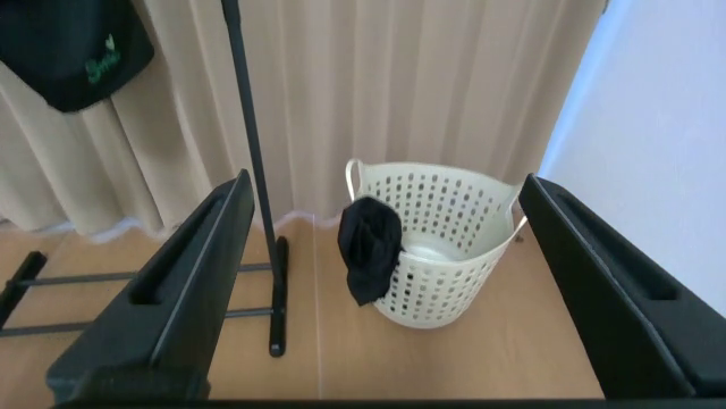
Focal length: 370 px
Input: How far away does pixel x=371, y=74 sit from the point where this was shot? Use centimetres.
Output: 102.0 centimetres
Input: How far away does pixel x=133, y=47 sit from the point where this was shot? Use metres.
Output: 0.709 metres
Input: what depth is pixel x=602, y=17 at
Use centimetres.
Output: 101.4 centimetres
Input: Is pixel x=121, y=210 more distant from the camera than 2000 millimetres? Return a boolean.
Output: False
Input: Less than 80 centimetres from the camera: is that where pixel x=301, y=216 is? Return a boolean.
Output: False
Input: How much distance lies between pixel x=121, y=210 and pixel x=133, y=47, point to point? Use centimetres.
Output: 71.9 centimetres
